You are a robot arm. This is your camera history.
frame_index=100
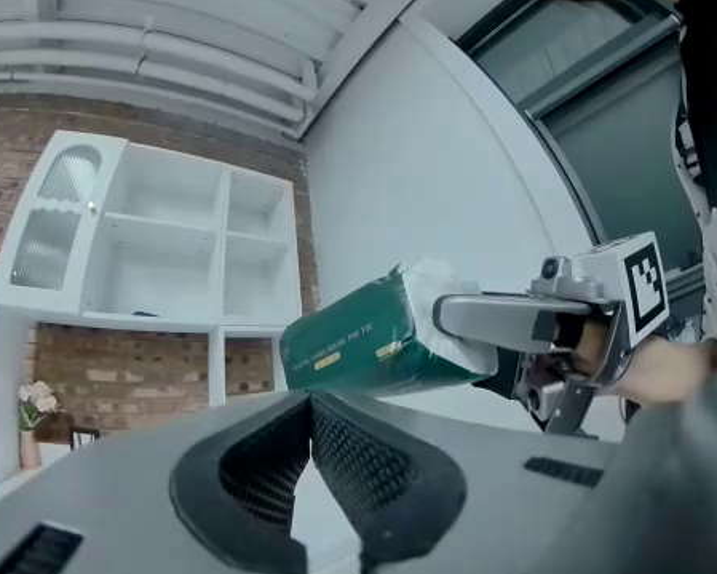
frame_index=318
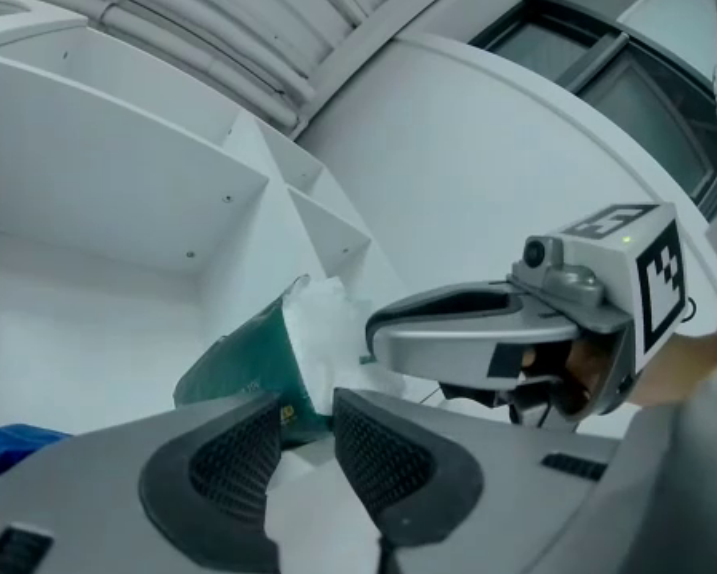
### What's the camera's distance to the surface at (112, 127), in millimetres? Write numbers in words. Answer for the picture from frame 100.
six hundred ninety-two millimetres

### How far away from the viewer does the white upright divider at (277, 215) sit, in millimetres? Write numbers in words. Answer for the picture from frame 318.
two hundred seventy-three millimetres

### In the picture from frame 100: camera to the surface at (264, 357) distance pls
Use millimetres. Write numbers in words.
nine hundred ninety-four millimetres

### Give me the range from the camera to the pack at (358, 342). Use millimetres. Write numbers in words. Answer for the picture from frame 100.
one hundred seventy-eight millimetres

